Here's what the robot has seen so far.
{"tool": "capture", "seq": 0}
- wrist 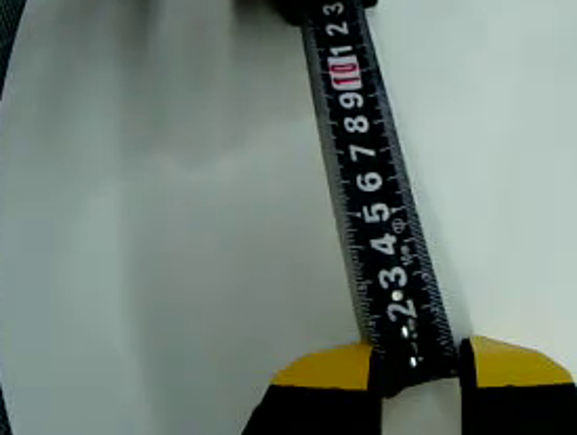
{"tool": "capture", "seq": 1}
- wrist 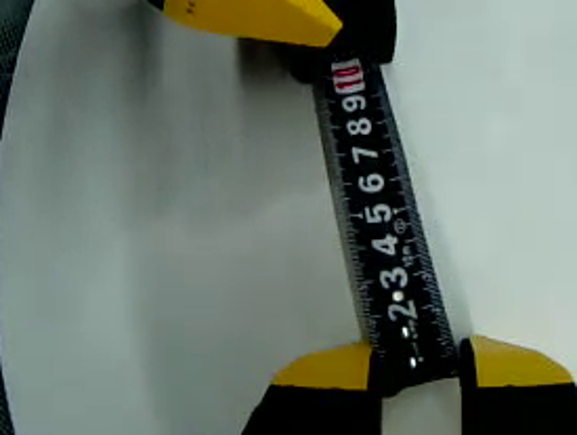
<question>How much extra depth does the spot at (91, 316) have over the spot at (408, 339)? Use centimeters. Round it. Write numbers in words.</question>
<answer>Six centimetres.</answer>
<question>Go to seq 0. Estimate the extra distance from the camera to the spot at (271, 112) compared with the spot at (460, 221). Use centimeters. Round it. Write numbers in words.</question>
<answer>Three centimetres.</answer>
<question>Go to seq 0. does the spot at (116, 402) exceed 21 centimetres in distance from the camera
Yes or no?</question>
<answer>No.</answer>
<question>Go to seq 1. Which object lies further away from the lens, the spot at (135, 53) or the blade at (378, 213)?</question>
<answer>The spot at (135, 53).</answer>
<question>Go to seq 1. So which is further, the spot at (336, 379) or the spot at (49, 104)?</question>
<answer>The spot at (49, 104).</answer>
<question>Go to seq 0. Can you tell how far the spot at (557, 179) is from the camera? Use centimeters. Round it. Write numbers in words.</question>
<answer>Twelve centimetres.</answer>
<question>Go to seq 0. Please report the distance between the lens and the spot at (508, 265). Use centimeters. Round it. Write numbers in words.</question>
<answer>Twelve centimetres.</answer>
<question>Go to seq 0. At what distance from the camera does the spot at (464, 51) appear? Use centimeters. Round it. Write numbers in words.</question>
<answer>Fourteen centimetres.</answer>
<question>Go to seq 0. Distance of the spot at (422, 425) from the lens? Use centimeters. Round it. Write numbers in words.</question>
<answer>Twelve centimetres.</answer>
